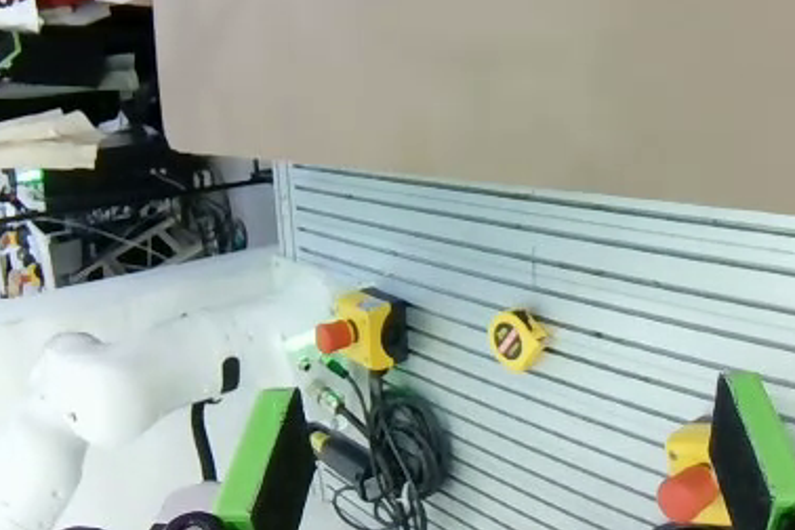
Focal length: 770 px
Relative to the camera, the yellow tape measure sits at a depth of 741 mm.
To grasp the yellow tape measure, the gripper must open about 58 mm.
